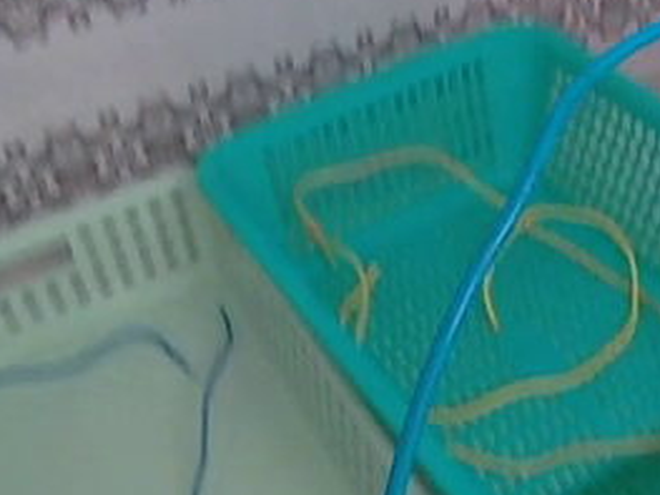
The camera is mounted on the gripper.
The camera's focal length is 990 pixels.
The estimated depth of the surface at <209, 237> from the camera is 639 millimeters.
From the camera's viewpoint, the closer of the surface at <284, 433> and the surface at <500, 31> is the surface at <284, 433>.
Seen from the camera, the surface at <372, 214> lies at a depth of 654 millimeters.
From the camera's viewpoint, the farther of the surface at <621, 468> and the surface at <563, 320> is the surface at <563, 320>.
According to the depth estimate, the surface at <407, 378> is 578 millimeters from the camera.
